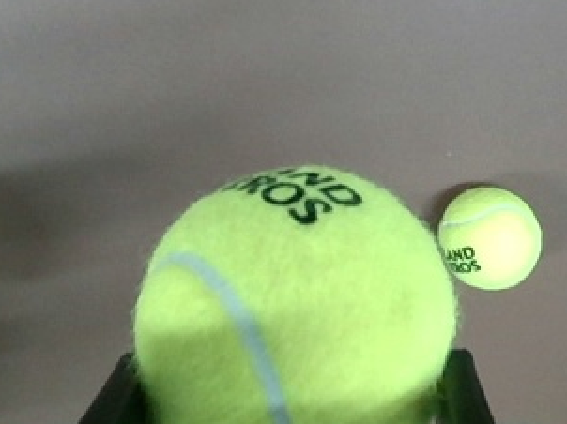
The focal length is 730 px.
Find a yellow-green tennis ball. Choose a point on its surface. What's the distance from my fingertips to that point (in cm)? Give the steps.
Where the fingertips would meet: pixel (296, 381), depth ≈ 16.4 cm
Yellow-green tennis ball: pixel (293, 340), depth ≈ 12.6 cm
Ahead = object depth − fingertip depth = 12.6 − 16.4 = -3.8 cm
Right of the fingertips ≈ 0.2 cm
Down from the fingertips ≈ -2.1 cm
Distance = √(ahead² + right² + down²) = √((-3.8)² + 0.2² + (-2.1)²) = 4.3 cm
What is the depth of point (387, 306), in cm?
13.3
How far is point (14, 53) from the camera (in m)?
0.479
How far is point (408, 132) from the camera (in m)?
0.498
